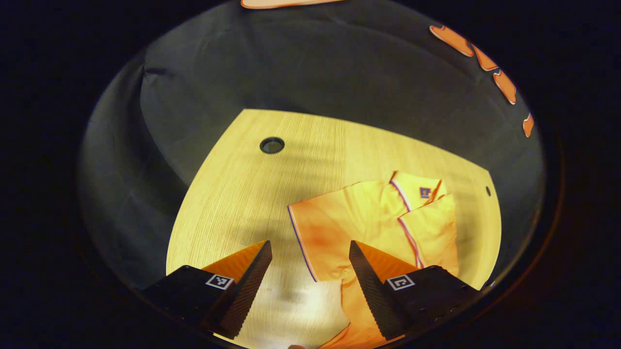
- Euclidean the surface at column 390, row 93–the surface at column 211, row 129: 55.6 cm.
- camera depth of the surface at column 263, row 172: 29.9 cm.
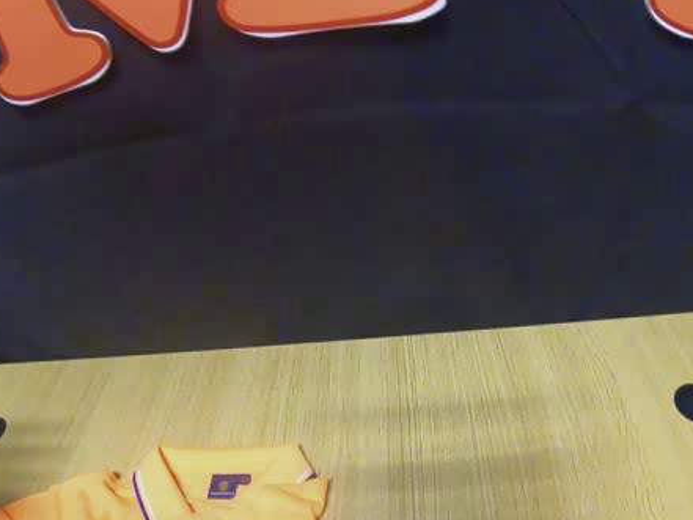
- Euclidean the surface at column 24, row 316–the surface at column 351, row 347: 43.9 cm.
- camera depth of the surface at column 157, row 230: 47.5 cm.
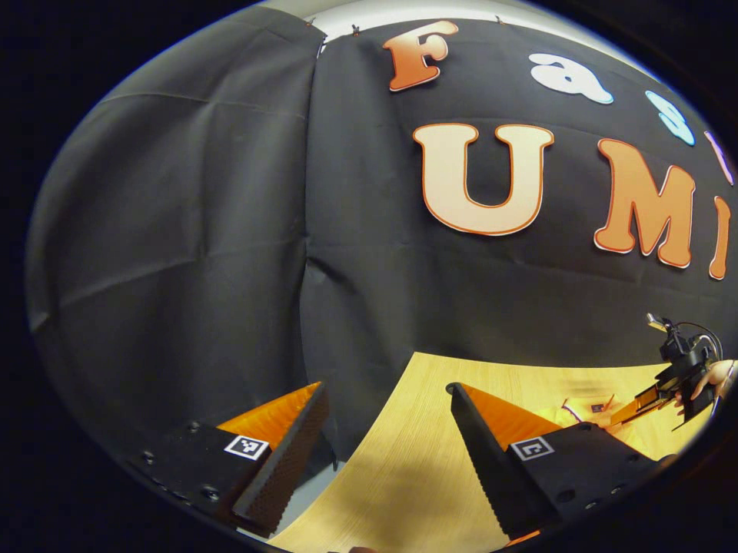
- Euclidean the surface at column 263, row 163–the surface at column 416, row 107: 43.3 cm.
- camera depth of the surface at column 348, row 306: 68.3 cm.
